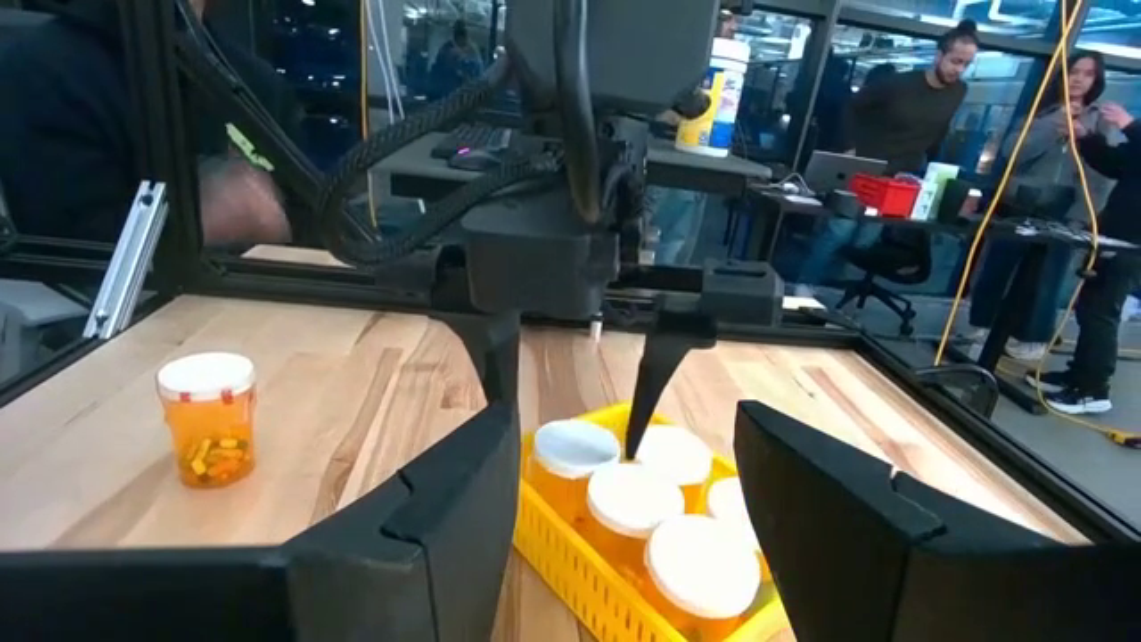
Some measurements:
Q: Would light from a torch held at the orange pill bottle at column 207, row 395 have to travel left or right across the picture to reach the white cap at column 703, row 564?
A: Right
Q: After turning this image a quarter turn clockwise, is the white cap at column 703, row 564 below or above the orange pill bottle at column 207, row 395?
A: Below
